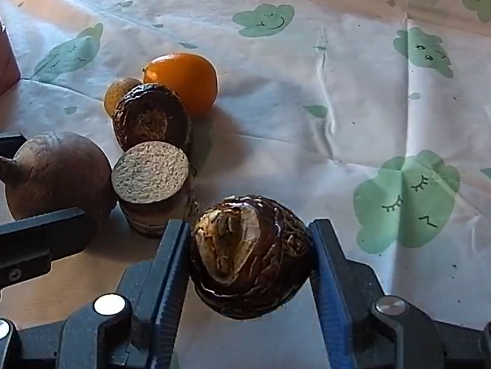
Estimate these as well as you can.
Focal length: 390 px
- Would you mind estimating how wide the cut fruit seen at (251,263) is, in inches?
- Maybe 1.3 inches.
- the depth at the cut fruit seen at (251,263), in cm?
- Roughly 9.7 centimetres from the viewpoint.
